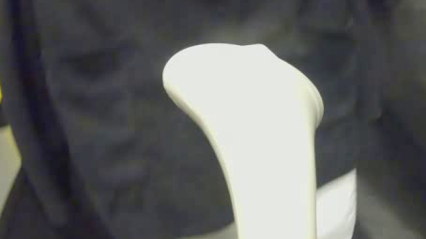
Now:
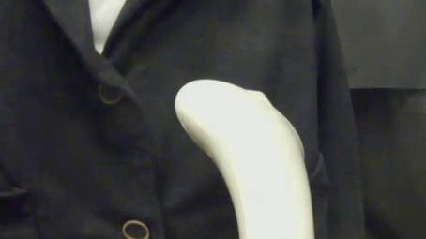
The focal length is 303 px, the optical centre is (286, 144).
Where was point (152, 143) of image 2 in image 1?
[235, 1]
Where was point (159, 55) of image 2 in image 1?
out of view
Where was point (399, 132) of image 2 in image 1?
[396, 28]
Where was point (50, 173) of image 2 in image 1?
[149, 24]
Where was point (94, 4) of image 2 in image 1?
out of view
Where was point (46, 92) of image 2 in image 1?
out of view
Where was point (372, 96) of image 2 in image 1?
out of view
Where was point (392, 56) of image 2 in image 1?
out of view
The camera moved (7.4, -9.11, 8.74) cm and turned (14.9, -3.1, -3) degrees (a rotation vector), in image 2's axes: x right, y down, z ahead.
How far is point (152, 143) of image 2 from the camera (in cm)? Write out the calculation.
Same point in image 1: (235, 1)
Lens distortion: too large to triangulate
Depth by eye ≈ 21.6 cm
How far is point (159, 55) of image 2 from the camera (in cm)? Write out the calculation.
Same point in image 1: out of view, so can't triangulate
Depth by eye ≈ 21.3 cm
